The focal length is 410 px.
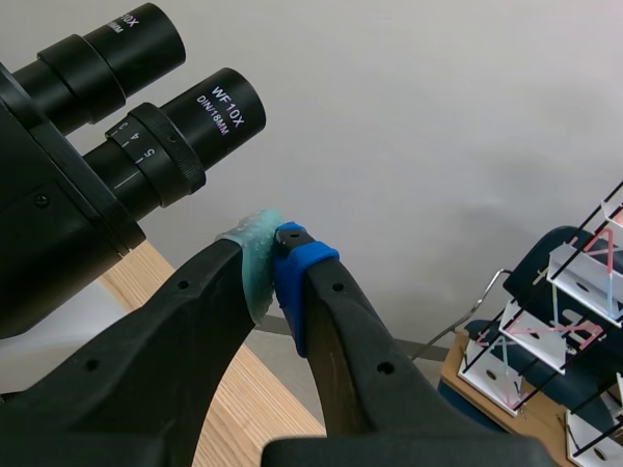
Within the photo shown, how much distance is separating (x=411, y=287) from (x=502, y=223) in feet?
1.151

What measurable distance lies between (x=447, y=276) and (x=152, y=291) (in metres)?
1.029

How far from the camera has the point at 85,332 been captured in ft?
0.568

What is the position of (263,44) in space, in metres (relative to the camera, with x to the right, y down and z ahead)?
(-0.110, -0.431, 0.917)

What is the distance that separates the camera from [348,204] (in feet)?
3.846

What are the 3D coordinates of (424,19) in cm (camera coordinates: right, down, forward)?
(24.6, -46.9, 87.6)

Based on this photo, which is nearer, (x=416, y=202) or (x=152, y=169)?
(x=152, y=169)

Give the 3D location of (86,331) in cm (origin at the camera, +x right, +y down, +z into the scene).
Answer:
(-9.7, 4.2, 17.4)

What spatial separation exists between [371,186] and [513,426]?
0.679 m

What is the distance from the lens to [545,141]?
40.67 inches

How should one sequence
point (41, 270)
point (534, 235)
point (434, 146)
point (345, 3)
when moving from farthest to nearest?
point (534, 235)
point (434, 146)
point (345, 3)
point (41, 270)

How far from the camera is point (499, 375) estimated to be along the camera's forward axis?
102.0 centimetres

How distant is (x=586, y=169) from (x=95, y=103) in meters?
1.234

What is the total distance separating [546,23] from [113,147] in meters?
1.032

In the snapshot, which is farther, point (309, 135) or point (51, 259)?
point (309, 135)

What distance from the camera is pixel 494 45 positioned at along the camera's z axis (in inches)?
35.58

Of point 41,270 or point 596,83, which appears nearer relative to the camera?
point 41,270

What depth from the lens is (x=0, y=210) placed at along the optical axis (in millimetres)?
113

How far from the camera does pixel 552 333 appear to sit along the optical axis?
95.4cm

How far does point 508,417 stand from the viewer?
937 mm

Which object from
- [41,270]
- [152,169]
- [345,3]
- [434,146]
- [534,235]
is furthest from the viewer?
[534,235]

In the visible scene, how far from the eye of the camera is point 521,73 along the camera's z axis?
3.074ft

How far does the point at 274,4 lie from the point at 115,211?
2.916 ft
